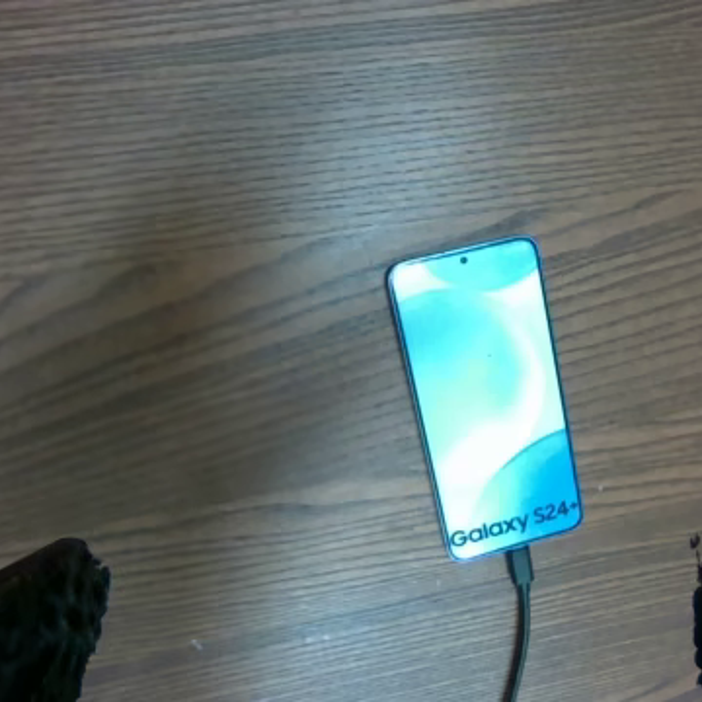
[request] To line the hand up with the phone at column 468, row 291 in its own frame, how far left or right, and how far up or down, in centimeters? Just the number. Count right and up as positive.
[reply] [3.0, -3.6]
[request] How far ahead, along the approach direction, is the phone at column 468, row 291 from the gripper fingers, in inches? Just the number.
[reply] 8.5
